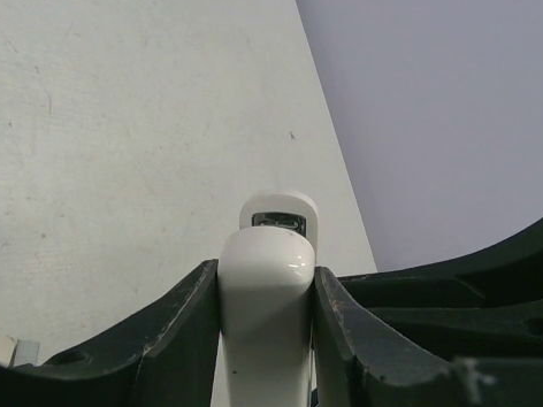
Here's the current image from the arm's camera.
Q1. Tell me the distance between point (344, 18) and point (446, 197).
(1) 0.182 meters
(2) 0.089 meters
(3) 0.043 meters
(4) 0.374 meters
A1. (4)

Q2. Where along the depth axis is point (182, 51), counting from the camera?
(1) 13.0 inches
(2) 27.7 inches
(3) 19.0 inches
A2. (3)

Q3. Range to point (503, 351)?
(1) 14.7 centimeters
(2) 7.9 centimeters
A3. (1)

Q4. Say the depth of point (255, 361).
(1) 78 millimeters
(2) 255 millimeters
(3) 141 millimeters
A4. (3)

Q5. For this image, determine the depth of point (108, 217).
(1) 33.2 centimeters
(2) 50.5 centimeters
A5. (1)

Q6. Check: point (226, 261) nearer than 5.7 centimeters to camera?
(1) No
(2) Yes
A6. (1)

